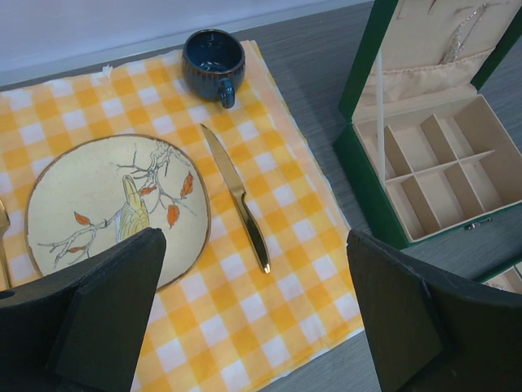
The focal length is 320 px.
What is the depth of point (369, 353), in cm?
37.1
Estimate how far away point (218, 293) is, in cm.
36.3
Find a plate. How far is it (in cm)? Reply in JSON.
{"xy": [99, 197], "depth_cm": 37.1}
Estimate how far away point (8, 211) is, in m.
0.356
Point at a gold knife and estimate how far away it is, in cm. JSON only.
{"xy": [237, 197], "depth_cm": 40.8}
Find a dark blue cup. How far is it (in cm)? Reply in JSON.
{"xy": [213, 57], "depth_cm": 45.0}
